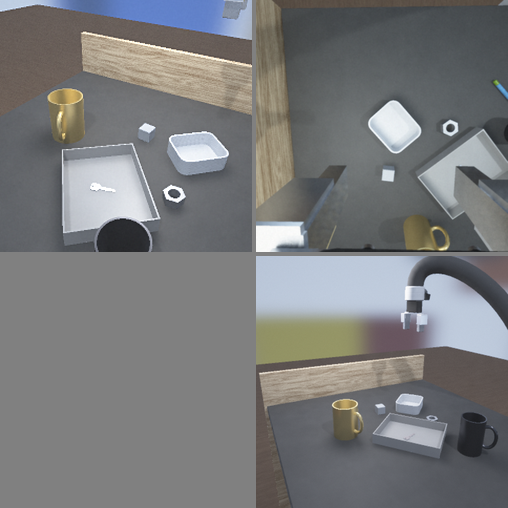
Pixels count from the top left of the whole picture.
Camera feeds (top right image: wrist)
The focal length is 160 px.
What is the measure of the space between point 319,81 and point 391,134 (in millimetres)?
247

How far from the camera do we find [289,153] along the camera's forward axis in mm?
469

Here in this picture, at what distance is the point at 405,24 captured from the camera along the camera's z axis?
1.331 feet

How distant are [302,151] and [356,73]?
278 mm

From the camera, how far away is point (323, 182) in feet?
0.280

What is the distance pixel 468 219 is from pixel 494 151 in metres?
0.222

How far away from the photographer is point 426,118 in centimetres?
43.9

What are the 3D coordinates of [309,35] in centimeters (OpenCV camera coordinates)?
(-19.3, -24.0, 41.6)

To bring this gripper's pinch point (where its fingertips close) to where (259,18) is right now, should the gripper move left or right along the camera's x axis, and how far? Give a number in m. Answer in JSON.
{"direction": "left", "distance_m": 0.292}

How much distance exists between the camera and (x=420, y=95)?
43.1cm

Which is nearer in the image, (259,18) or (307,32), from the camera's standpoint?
(259,18)

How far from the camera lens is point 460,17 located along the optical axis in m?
0.400

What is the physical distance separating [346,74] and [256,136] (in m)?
0.259

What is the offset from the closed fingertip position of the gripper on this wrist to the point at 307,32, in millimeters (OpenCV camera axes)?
(-210, -287, 297)

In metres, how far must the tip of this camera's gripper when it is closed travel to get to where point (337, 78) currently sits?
0.381

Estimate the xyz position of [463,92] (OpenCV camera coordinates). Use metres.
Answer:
(0.221, -0.091, 0.426)

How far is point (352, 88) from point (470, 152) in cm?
37.6

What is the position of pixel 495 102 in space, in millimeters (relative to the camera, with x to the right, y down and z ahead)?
(310, -66, 428)

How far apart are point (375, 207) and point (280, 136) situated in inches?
13.57

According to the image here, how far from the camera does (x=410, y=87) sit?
42.8 cm

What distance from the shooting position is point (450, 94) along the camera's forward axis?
16.85 inches

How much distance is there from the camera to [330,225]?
0.081m
